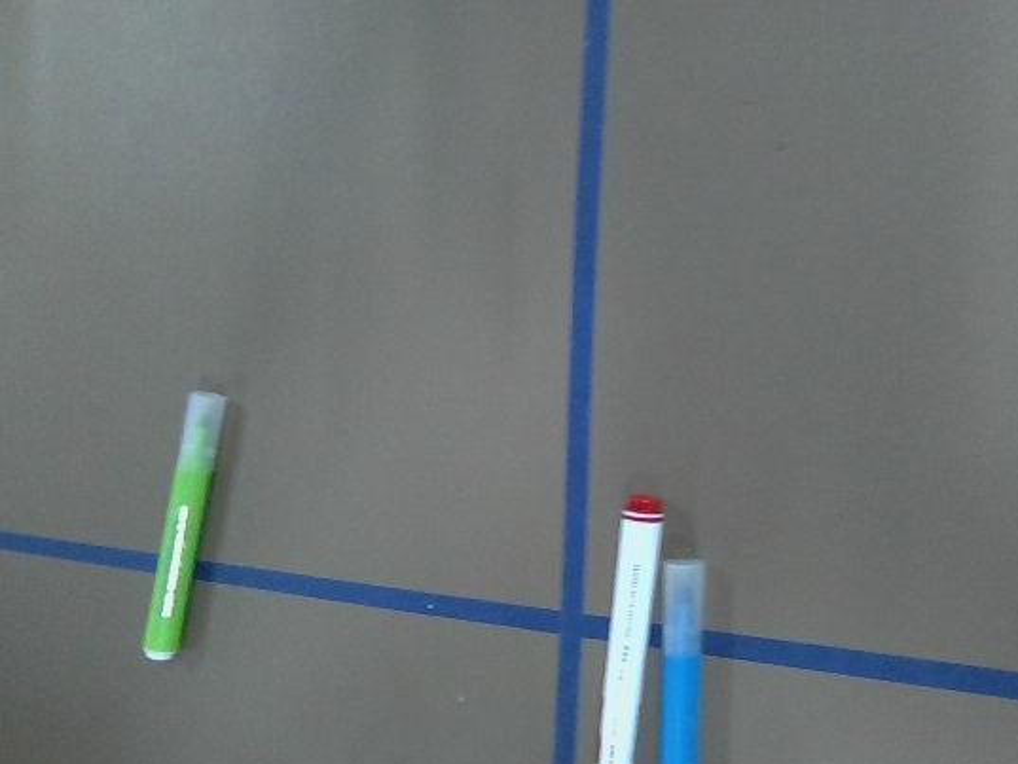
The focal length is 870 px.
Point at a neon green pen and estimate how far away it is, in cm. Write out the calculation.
Location: (203, 412)
Edge pixels: (158, 658), (208, 393)
Apparent span = √((208 − 158)² + (658 − 393)²) = 270 px
Physical span ≈ 13.2 cm
Depth = focal length × physical span ÷ apparent span = 870 × 13.2 ÷ 270 = 42.5 cm
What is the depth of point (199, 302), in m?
0.417
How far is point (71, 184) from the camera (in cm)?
44.0
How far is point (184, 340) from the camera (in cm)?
42.2
